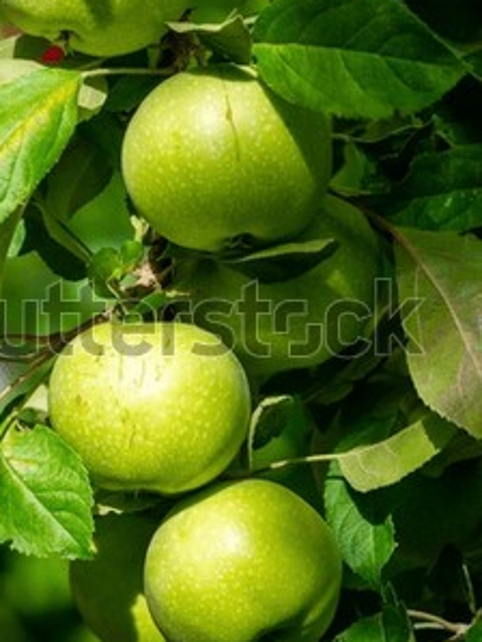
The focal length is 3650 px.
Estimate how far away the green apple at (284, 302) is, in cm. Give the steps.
Edges: (197, 323), (375, 232)
True span ≈ 6.9 cm
Span in pixels = sqrt((375 - 197)^2 + (323 - 232)^2) = 200 px
Distance = focal length * true span / span in pixels = 3650 * 6.9 / 200 = 125.9 cm
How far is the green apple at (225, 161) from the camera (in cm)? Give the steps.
Edges: (120, 161), (331, 161)
True span ≈ 7.0 cm
Span in pixels = 331 - 120 = 211 px
Distance = focal length * true span / span in pixels = 3650 * 7.0 / 211 = 121.1 cm
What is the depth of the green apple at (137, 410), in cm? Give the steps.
Edges: (47, 409), (251, 409)
True span ≈ 6.9 cm
Span in pixels = 251 - 47 = 204 px
Distance = focal length * true span / span in pixels = 3650 * 6.9 / 204 = 123.5 cm
